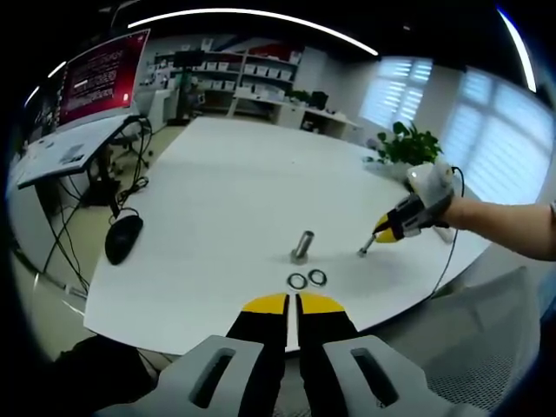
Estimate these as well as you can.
Depth to point column 168, row 93, please. (Unit: centimeters) Roughly is fine. Digits only.
251
Where along the depth axis is point column 415, row 108, counting from the camera (centimeters)? Roughly is fine. Digits only.
241
camera to point column 311, row 54 distance pls
(Unit: centimeters) Roughly is fine. Digits only.
380
How far is point column 149, row 150 from me, looking through this camera (centimeters)? Roughly is fine. Digits only.
205
In the actual world, point column 168, row 93 is how far from point column 311, row 54 (centimeters)? Roughly is fine. Digits only.
394
